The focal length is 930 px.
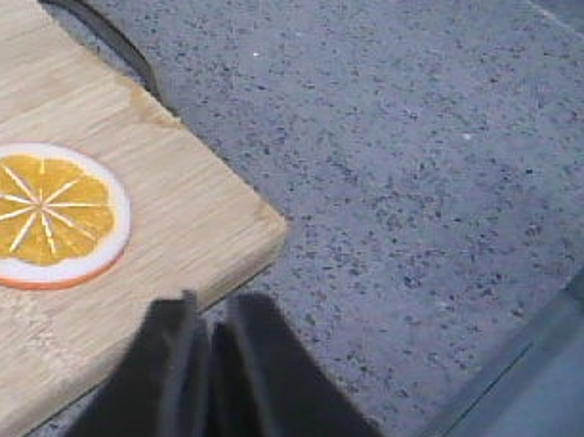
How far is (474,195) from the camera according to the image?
0.36 metres

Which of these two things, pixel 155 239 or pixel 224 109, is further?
pixel 224 109

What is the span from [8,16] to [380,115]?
0.500ft

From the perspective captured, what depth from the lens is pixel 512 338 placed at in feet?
1.07

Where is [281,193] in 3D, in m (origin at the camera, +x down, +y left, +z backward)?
(-0.009, 0.004, -0.341)

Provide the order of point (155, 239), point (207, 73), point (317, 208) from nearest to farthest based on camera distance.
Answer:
point (155, 239) < point (317, 208) < point (207, 73)

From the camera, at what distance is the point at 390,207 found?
0.35 metres

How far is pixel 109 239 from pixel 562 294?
0.17 m

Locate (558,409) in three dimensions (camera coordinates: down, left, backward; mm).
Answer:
(266, -372, -1395)

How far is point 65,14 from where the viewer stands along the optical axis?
37.1 centimetres

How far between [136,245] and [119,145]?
1.66 inches

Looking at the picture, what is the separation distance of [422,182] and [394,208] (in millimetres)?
20

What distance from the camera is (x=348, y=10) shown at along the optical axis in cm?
42.5

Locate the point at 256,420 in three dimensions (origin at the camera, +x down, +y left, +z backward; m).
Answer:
(0.019, 0.003, -0.092)

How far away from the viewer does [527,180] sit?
0.38 m

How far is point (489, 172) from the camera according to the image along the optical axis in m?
0.38

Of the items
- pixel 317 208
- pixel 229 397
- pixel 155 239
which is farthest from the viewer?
pixel 317 208

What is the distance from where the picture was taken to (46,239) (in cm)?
27.6

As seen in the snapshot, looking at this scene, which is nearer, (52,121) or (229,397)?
(229,397)

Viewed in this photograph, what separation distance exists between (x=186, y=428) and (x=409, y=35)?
347 mm

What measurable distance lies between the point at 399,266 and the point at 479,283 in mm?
29

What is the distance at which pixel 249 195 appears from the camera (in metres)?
0.31

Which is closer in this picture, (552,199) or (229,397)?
(229,397)
